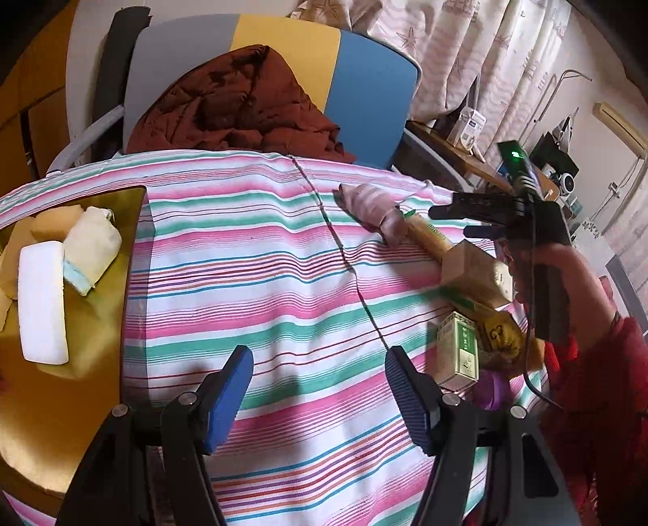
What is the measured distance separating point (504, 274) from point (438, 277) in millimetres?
94

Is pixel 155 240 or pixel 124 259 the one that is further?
pixel 155 240

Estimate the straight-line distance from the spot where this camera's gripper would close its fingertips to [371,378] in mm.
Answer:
79

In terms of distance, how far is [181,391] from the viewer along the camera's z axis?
0.142m

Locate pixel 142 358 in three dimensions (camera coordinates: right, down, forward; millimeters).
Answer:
(-123, 53, 137)

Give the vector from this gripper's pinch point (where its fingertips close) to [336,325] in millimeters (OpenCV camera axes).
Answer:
(16, 2, 83)

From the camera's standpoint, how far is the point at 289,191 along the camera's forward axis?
326 mm

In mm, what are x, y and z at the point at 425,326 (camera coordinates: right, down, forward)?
(109, 45, 233)

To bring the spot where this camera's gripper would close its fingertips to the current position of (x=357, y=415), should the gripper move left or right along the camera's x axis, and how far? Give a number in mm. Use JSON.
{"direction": "right", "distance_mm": 29}

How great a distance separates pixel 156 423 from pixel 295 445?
107 mm

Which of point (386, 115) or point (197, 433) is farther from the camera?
point (386, 115)

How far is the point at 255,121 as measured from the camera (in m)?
0.612

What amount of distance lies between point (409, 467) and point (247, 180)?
0.363 m

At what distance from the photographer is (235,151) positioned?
1.158ft

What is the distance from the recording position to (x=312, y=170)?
1.212 feet

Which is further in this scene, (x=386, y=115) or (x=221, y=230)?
(x=386, y=115)

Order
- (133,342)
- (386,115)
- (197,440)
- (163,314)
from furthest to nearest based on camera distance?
(386,115) → (163,314) → (133,342) → (197,440)

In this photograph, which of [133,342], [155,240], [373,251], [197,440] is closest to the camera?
[197,440]

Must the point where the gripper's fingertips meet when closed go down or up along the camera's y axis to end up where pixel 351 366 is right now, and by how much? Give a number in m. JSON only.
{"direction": "down", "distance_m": 0.033}

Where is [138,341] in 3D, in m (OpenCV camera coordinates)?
(-0.122, 0.040, 0.133)

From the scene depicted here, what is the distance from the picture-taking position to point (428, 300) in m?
0.260

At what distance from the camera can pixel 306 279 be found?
0.790ft

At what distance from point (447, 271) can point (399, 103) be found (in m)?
0.904

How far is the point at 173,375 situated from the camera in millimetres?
147

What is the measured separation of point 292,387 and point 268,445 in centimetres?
4.6

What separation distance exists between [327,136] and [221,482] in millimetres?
765

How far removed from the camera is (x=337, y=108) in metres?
0.754
